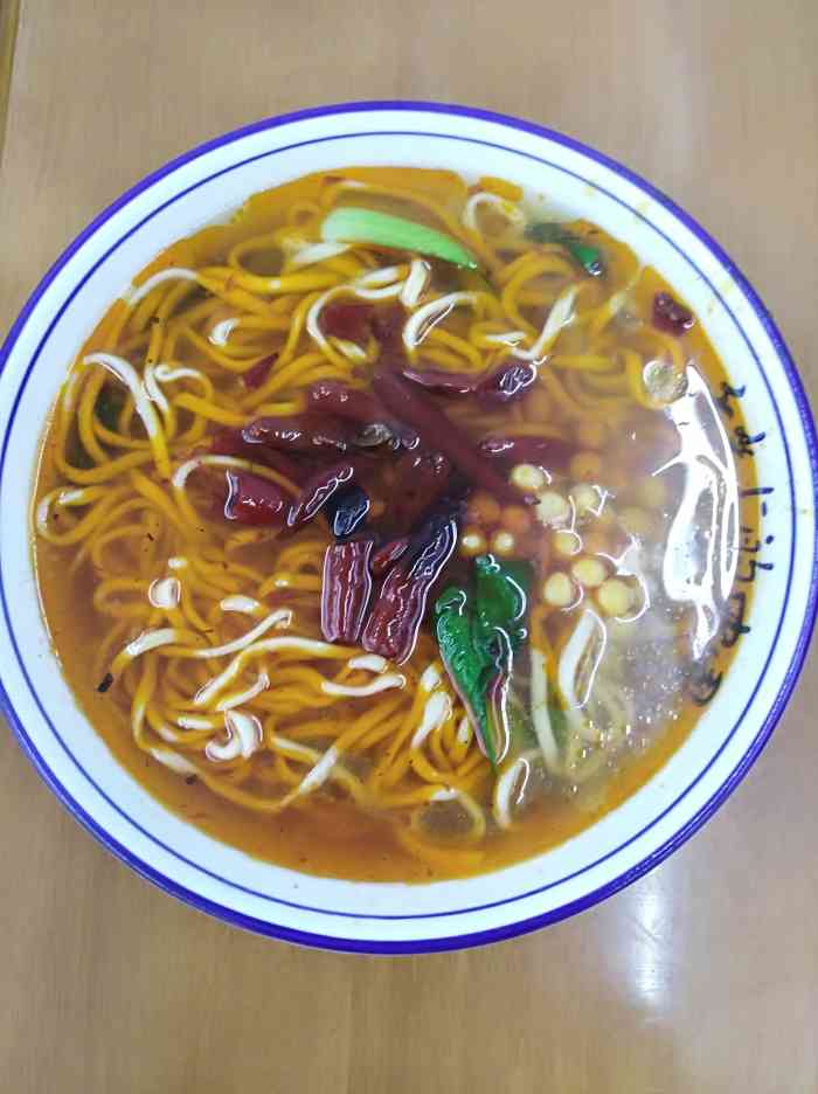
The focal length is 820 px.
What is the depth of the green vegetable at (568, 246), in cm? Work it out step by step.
Edges: (530, 224), (606, 271)
Actual size ≈ 2.7 cm
Size in the image = √((606 - 530)² + (271 - 224)²) = 89 px
Distance from the camera = focal length × actual size / size in the image = 820 × 2.7 / 89 = 24.9 cm
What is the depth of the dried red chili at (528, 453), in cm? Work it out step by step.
Edges: (483, 449), (574, 451)
Actual size ≈ 2.7 cm
Size in the image = √((574 - 483)² + (451 - 449)²) = 91 px
Distance from the camera = focal length × actual size / size in the image = 820 × 2.7 / 91 = 24.3 cm
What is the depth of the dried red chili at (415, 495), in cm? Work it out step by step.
Edges: (446, 460), (394, 524)
Actual size ≈ 2.4 cm
Size in the image = √((446 - 394)² + (524 - 460)²) = 82 px
Distance from the camera = focal length × actual size / size in the image = 820 × 2.4 / 82 = 24.0 cm
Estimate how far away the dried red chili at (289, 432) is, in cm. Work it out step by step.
Edges: (241, 434), (348, 434)
Actual size ≈ 3.1 cm
Size in the image = 348 - 241 = 107 px
Distance from the camera = focal length × actual size / size in the image = 820 × 3.1 / 107 = 23.8 cm
